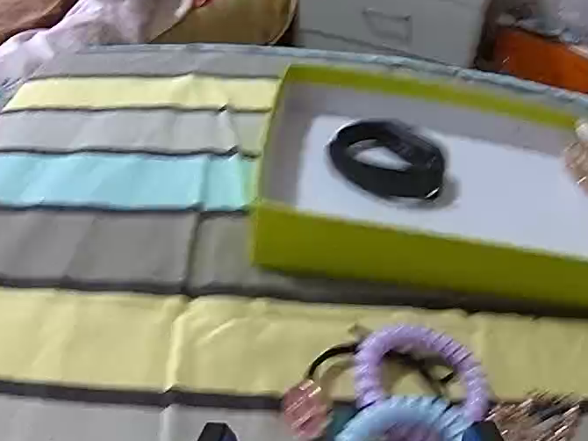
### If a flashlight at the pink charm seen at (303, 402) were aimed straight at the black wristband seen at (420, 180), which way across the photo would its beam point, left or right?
Right.

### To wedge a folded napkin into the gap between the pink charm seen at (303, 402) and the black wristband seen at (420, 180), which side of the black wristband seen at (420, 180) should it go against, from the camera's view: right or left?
Left.

